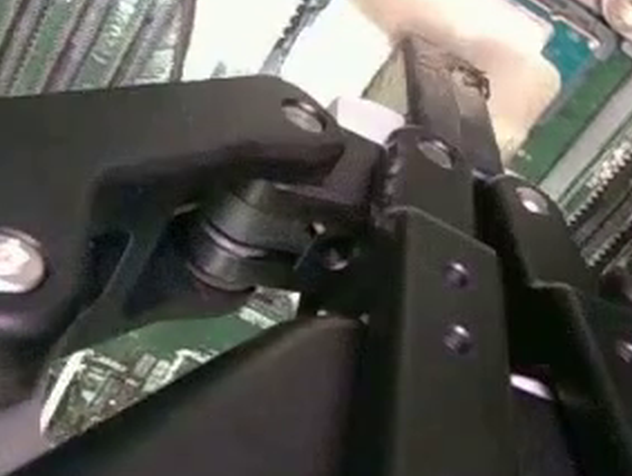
Question: I'd like to know the distance between the spot at 213,233 and the spot at 59,139. [cm]
Answer: 2.7

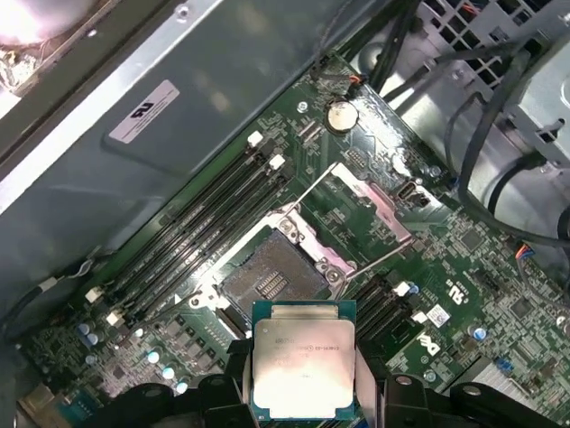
Question: I'd like to know the distance between the spot at 484,26 and the spot at 544,91. [cm]
Answer: 7.9

